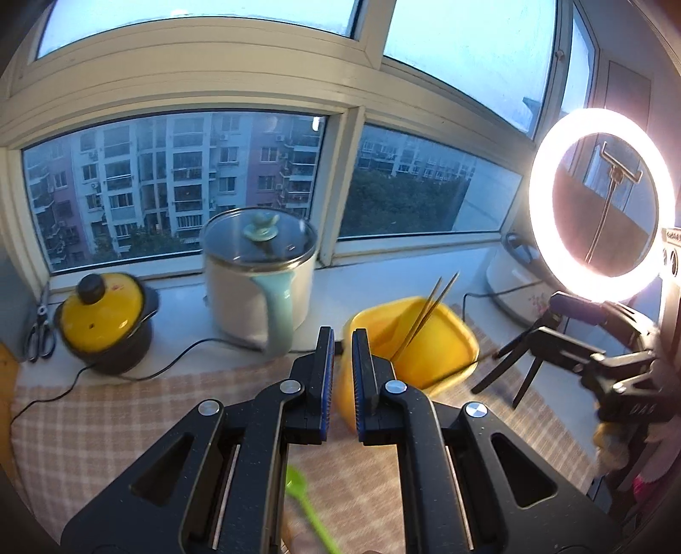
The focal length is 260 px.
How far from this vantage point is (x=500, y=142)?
0.585 meters

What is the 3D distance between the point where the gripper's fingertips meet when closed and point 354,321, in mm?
131

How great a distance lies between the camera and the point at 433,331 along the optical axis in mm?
312

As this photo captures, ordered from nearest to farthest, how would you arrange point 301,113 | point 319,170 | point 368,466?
1. point 368,466
2. point 301,113
3. point 319,170

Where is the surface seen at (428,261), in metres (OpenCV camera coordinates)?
(0.243, -0.022, 0.700)

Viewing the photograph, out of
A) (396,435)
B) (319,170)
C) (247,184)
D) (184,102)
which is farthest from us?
(319,170)

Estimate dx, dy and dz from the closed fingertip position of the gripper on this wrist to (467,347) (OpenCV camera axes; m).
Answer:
(0.147, 0.056, 0.140)

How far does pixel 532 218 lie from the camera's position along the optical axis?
10.49 inches

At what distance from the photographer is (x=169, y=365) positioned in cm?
29.9

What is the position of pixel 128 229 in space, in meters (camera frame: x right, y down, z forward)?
(-0.404, -0.076, 0.375)

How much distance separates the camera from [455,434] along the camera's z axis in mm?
63

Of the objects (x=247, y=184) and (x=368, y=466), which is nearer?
(x=368, y=466)

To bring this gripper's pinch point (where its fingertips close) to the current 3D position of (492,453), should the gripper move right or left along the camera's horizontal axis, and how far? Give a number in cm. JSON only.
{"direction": "right", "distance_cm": 4.0}

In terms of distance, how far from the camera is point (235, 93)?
0.295 metres

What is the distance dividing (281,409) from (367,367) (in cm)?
3.6

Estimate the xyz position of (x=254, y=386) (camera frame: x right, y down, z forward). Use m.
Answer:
(-0.115, 0.156, 0.314)

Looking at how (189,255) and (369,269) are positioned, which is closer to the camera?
(189,255)

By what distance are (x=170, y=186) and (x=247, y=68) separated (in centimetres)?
24.2

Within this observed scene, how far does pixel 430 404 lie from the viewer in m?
0.069

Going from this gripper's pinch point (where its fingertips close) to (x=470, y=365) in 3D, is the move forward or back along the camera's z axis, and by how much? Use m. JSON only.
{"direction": "forward", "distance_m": 0.110}

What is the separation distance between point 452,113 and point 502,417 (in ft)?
1.982

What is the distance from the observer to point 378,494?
0.726 feet

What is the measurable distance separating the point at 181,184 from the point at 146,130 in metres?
0.124

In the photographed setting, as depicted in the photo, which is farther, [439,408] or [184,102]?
[184,102]

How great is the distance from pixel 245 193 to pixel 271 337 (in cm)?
29.4

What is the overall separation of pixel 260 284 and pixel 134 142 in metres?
0.340

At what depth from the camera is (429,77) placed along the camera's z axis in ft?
1.465
